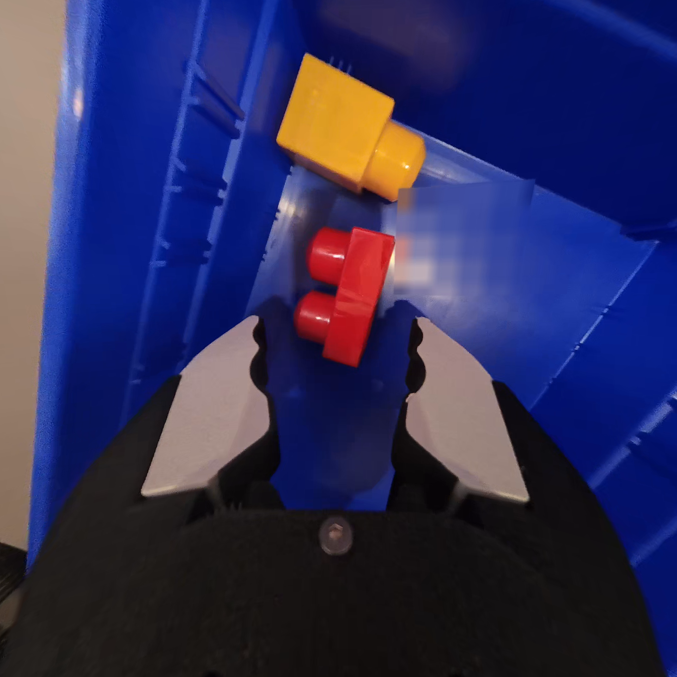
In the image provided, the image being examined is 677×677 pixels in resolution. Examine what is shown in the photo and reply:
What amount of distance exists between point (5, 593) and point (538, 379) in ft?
1.889

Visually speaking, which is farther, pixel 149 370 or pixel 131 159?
pixel 149 370

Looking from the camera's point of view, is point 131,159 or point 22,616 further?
point 131,159

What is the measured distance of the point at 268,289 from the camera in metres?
0.166

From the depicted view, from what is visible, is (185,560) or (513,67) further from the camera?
(513,67)

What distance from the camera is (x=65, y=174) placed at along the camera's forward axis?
0.061 m

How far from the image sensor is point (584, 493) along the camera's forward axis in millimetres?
60

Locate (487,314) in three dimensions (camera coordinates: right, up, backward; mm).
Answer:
(83, 13, -159)

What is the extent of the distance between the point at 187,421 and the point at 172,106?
0.082 m

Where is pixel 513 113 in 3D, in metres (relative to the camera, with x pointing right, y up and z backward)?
(0.063, 0.080, -0.102)

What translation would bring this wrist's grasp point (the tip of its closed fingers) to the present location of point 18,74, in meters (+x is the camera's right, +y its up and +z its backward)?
(-0.164, 0.127, -0.002)

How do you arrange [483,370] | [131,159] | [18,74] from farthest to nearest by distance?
[18,74], [483,370], [131,159]

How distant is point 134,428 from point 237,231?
0.290 feet

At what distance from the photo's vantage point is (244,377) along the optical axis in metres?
0.088

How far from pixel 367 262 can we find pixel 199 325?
0.266 ft

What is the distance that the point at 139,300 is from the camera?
9.2 cm

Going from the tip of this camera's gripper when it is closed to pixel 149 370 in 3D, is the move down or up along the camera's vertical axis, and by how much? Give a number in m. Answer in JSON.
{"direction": "down", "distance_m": 0.022}

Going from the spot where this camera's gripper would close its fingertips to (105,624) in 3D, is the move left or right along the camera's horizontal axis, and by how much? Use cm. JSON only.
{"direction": "left", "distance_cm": 3.2}

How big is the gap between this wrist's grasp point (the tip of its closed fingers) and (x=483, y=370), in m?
0.072

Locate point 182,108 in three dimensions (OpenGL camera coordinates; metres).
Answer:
(-0.042, 0.062, -0.076)

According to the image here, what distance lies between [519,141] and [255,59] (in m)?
0.103

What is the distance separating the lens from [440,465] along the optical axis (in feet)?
0.212

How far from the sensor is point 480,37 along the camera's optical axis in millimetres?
80

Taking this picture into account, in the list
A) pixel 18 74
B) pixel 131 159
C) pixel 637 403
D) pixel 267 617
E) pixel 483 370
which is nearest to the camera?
pixel 267 617

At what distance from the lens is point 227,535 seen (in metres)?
0.049

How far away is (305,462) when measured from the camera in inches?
7.95

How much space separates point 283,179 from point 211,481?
13.9cm
